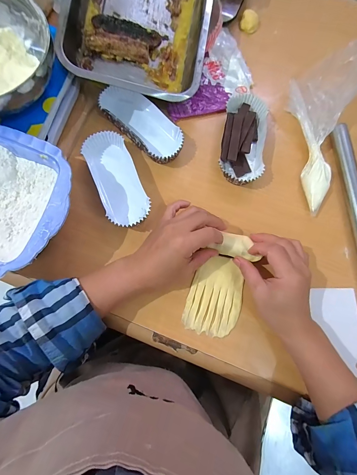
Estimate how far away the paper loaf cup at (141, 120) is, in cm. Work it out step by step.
Edges: (104, 88), (177, 155)
Actual span ~ 15.2 cm
Span in pixels = sqrt((177 - 104)**2 + (155 - 88)**2) = 99 px
Focal length ~ 250 px
Depth = focal length * actual span / span in pixels = 250 * 15.2 / 99 = 38.4 cm
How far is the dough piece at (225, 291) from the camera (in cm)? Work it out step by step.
Edges: (237, 234), (199, 334)
Actual span ~ 14.3 cm
Span in pixels = sqrt((237 - 199)**2 + (334 - 234)**2) = 107 px
Depth = focal length * actual span / span in pixels = 250 * 14.3 / 107 = 33.4 cm
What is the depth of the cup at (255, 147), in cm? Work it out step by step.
Edges: (247, 92), (240, 185)
Actual span ~ 14.6 cm
Span in pixels = sqrt((247 - 240)**2 + (185 - 92)**2) = 93 px
Depth = focal length * actual span / span in pixels = 250 * 14.6 / 93 = 39.2 cm
